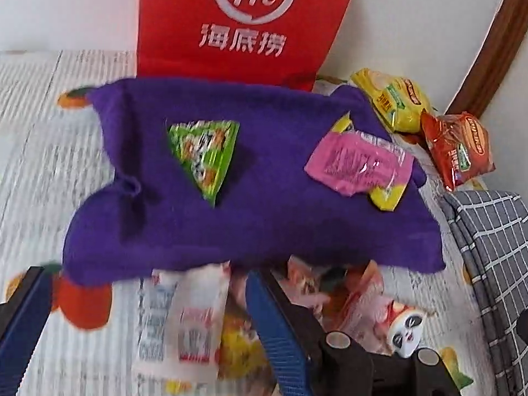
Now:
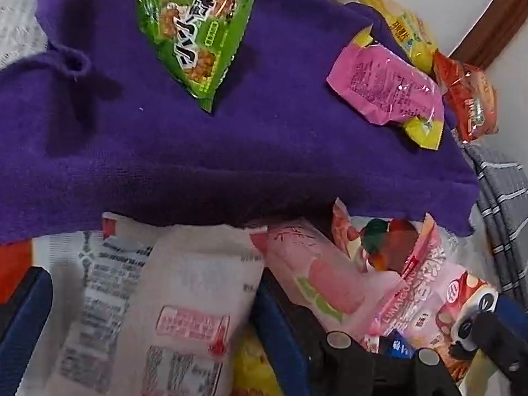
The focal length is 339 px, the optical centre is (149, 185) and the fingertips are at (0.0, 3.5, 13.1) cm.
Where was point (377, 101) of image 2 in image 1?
[347, 177]
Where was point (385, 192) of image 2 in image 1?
[350, 247]
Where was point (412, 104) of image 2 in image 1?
[375, 176]
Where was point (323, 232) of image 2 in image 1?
[283, 276]
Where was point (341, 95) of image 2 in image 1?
[316, 178]
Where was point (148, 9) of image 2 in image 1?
[175, 139]
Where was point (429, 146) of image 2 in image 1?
[386, 209]
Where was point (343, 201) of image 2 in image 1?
[302, 257]
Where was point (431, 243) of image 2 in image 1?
[370, 281]
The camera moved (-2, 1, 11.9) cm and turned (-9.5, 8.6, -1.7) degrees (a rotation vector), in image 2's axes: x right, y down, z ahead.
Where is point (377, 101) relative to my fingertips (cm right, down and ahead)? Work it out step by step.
Match in image 1: (347, 177)
Lens distortion: too large to triangulate
Depth ≈ 21.7 cm
Right of the camera ≈ 18.1 cm
Down from the camera ≈ -6.7 cm
From the fingertips = (right, down, depth) - fingertips = (18.1, -6.7, 21.7) - (0.0, 3.5, 13.1) = (18.1, -10.2, 8.6) cm
Would the fingertips close on that exact spot? no
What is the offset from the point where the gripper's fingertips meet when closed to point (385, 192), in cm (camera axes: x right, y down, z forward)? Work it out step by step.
Match in image 1: (350, 247)
Lens distortion: too large to triangulate
Depth ≈ 15.5 cm
Right of the camera ≈ 13.1 cm
Down from the camera ≈ 0.4 cm
From the fingertips = (right, down, depth) - fingertips = (13.1, 0.4, 15.5) - (0.0, 3.5, 13.1) = (13.1, -3.1, 2.4) cm
Would the fingertips close on that exact spot? no
